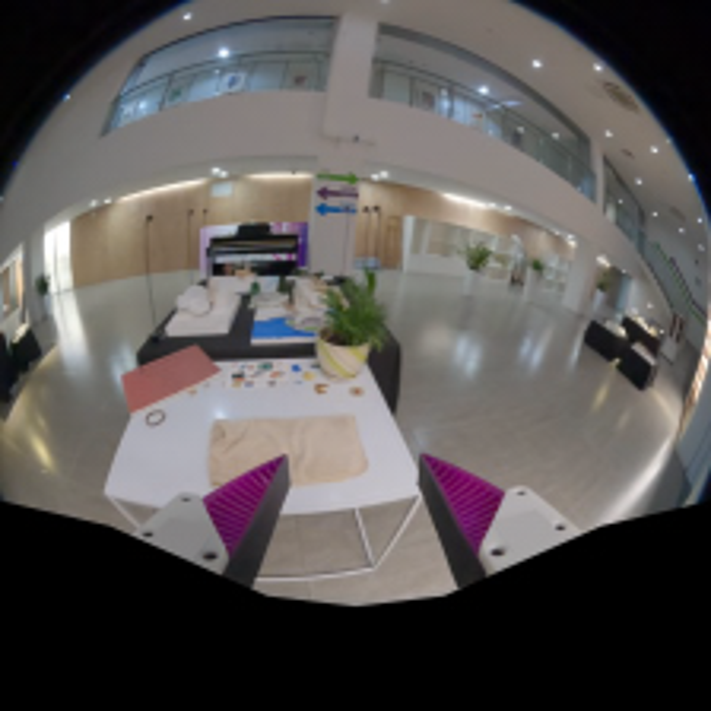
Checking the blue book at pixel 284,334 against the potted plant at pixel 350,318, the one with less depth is the potted plant.
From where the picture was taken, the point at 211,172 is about 3.39 metres away.
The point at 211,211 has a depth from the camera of 4.57 metres.
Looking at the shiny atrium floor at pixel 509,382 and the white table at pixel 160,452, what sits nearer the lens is the white table.
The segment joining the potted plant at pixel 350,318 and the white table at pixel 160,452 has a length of 0.67 metres.
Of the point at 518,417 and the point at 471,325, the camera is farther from the point at 471,325.
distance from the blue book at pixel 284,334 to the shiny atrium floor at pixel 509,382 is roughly 2.38 metres
